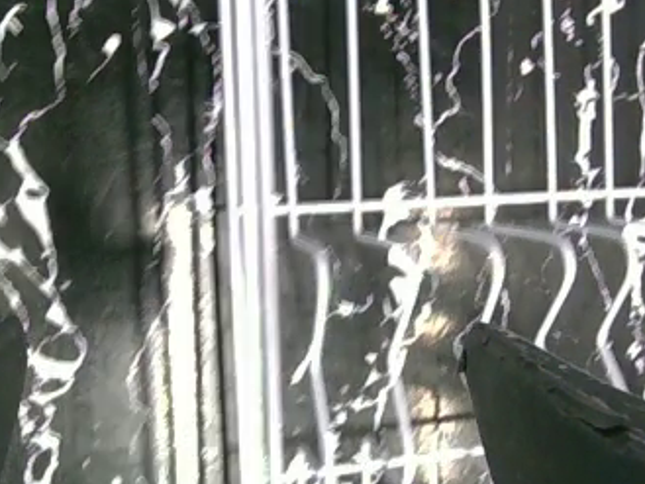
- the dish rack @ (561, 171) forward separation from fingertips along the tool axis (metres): 0.178
